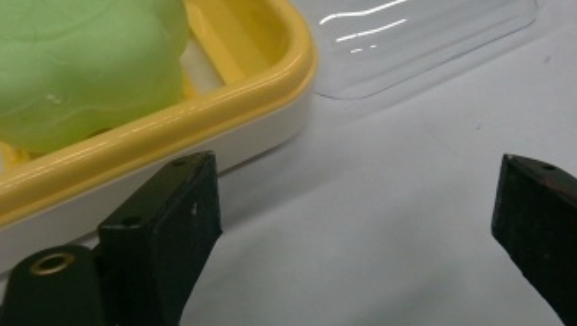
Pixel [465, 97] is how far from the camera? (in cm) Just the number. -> 20.5
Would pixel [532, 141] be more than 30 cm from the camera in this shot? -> Nope.
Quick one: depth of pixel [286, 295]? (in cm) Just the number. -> 15.2
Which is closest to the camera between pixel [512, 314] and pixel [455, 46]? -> pixel [512, 314]
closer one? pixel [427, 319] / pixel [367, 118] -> pixel [427, 319]
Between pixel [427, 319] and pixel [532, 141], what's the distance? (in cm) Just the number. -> 11.0
